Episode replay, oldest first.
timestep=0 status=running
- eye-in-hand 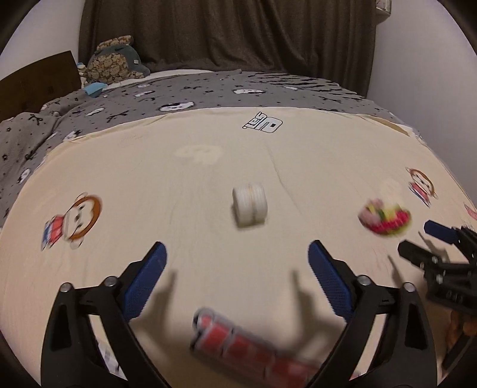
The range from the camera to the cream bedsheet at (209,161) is 9.6 inches.
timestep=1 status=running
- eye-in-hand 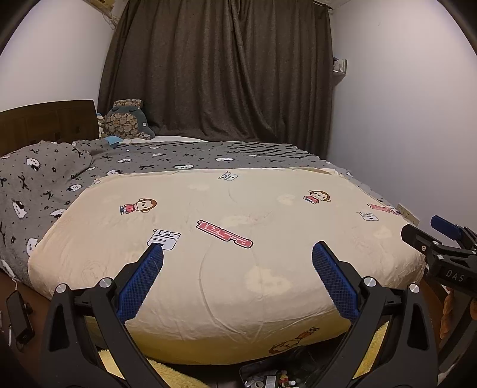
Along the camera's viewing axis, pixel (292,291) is 10.9 inches out.
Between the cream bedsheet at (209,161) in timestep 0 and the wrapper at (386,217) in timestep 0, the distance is 9.2 inches.
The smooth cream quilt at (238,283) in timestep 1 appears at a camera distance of 11.3 inches.
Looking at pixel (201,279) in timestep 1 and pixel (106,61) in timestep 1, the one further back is pixel (106,61) in timestep 1.
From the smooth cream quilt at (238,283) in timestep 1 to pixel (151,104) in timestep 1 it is 72.6 inches.
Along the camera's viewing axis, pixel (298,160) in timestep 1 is 40.0 inches out.
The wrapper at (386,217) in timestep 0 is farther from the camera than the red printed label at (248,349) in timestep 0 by 2.5 inches.
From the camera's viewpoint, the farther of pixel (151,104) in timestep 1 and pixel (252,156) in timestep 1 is pixel (151,104) in timestep 1.
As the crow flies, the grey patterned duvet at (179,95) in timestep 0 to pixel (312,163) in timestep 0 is 18.0 inches.
